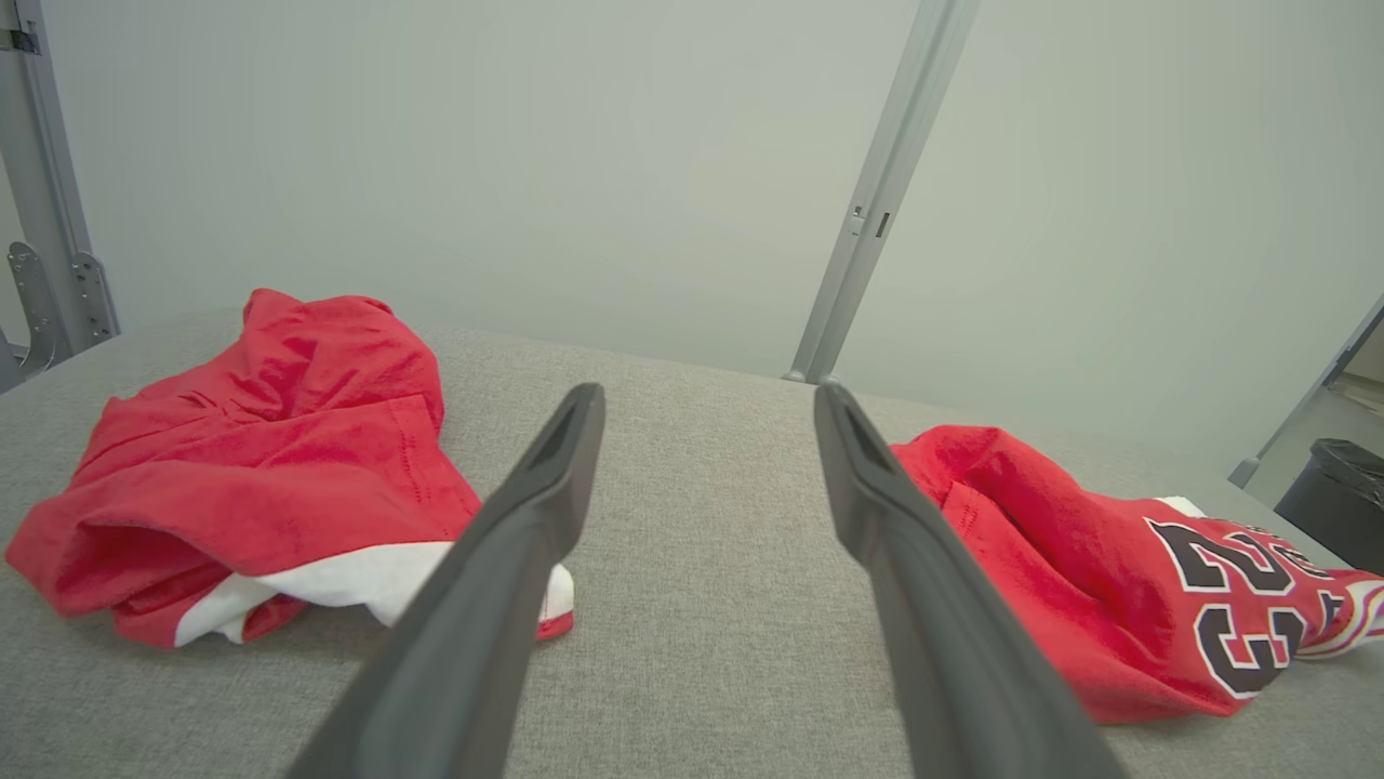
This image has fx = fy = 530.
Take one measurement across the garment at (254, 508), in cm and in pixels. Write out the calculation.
Actual size ~ 18.0 cm
Edges: (153, 643), (396, 319)
Size in the image = sqrt((396 - 153)**2 + (643 - 319)**2) = 405 px
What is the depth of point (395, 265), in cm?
69.3
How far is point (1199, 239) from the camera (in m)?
0.797
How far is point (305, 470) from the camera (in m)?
0.204
